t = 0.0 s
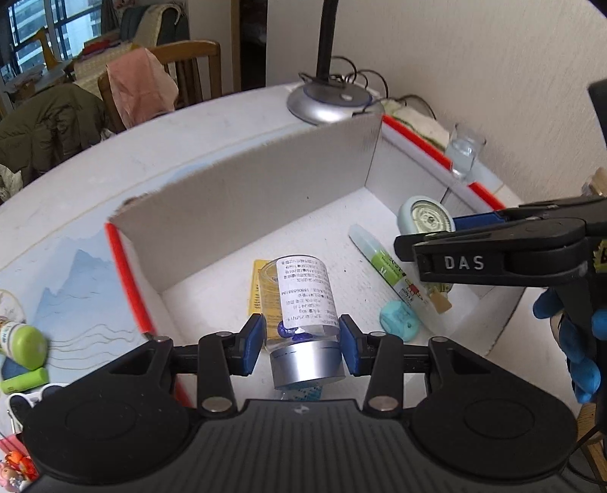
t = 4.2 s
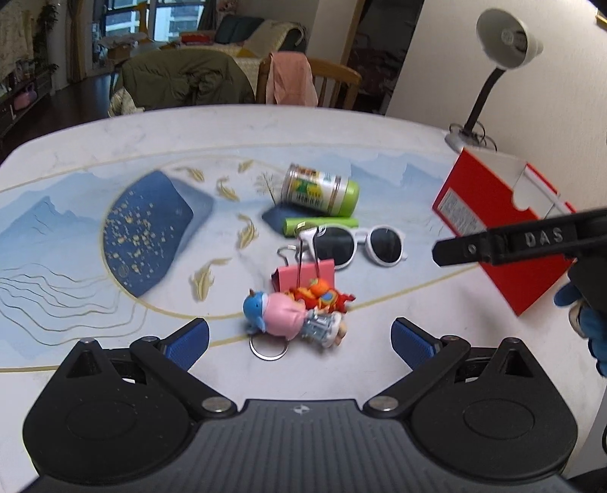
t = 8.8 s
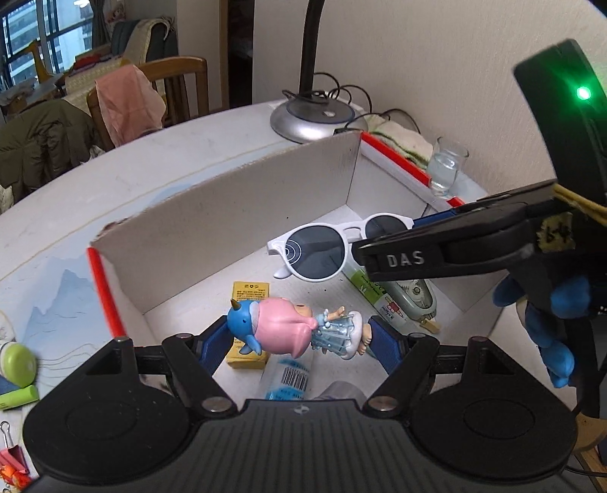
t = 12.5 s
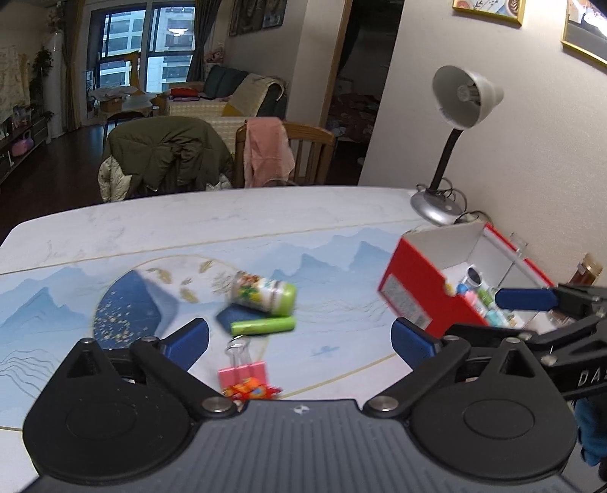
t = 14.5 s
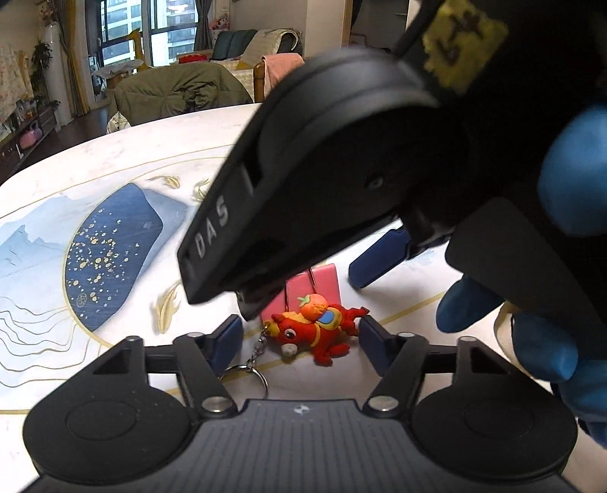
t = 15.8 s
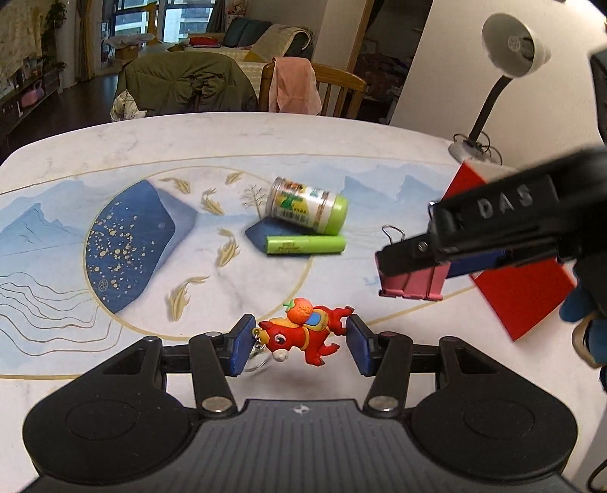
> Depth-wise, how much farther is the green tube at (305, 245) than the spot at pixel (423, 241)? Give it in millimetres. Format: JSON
{"answer_mm": 154}
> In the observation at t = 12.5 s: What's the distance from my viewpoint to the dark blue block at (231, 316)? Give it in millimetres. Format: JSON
{"answer_mm": 361}
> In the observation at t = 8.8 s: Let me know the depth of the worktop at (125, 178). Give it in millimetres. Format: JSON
{"answer_mm": 368}
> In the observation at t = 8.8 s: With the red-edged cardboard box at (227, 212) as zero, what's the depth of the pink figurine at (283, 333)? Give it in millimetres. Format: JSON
{"answer_mm": -115}
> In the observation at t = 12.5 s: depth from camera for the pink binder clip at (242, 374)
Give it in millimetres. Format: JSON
{"answer_mm": 275}
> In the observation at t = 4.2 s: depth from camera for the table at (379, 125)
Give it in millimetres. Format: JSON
{"answer_mm": 590}
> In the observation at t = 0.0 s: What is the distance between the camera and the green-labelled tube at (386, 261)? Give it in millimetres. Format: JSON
{"answer_mm": 266}
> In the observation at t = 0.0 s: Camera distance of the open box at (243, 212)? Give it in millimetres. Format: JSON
{"answer_mm": 249}
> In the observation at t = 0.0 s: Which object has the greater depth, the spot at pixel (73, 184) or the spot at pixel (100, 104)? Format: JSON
{"answer": "spot at pixel (100, 104)"}
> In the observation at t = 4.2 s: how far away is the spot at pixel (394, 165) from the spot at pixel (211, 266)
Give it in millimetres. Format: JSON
{"answer_mm": 360}
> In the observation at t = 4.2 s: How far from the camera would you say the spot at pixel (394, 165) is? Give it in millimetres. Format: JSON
{"answer_mm": 457}
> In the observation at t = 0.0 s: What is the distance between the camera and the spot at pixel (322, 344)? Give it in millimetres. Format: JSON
{"answer_mm": 122}
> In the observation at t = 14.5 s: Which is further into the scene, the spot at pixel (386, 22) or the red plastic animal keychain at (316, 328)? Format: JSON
{"answer": "spot at pixel (386, 22)"}
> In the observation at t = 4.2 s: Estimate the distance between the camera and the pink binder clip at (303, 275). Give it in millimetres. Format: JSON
{"answer_mm": 230}
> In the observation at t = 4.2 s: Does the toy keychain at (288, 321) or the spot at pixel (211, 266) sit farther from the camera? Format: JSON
{"answer": "spot at pixel (211, 266)"}
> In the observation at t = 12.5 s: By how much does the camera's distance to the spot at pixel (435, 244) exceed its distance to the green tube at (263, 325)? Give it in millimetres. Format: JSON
{"answer_mm": 105}
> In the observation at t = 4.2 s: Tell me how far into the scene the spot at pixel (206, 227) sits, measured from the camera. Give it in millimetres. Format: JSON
{"answer_mm": 275}
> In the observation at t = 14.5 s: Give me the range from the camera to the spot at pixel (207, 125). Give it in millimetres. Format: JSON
{"answer_mm": 397}
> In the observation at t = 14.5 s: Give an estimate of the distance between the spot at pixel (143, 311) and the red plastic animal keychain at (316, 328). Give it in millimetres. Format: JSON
{"answer_mm": 115}
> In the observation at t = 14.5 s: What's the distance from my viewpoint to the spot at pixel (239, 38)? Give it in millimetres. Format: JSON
{"answer_mm": 2331}
